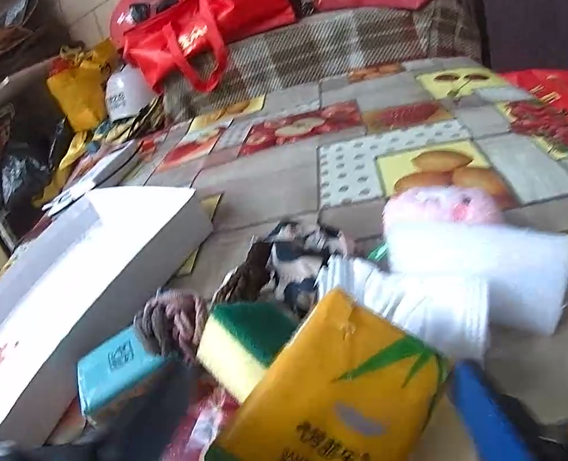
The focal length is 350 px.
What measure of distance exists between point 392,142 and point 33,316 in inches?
16.94

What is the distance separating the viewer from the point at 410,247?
16.1cm

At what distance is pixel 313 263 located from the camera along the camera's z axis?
0.625 ft

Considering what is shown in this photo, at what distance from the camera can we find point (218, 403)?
0.17 meters

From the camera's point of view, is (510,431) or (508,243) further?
(508,243)

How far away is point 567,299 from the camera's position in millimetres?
143

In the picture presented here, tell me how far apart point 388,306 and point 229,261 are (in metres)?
0.15

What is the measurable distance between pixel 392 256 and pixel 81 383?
194 mm

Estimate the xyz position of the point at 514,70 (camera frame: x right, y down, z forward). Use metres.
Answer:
(0.491, -0.370, 0.604)

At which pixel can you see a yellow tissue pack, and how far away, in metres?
[333, 414], 0.090 metres

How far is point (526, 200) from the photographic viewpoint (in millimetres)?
212

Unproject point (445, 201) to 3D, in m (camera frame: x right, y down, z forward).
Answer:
(0.087, -0.017, 0.180)

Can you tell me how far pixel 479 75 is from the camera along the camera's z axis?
44.3 cm

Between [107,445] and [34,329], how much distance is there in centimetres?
31.7

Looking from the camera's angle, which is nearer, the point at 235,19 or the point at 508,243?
the point at 508,243

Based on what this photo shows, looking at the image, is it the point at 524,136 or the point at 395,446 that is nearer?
the point at 395,446

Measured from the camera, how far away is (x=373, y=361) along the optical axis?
0.329 feet

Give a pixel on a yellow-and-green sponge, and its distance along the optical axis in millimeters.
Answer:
(241,340), 139 millimeters

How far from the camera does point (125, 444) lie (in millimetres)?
65
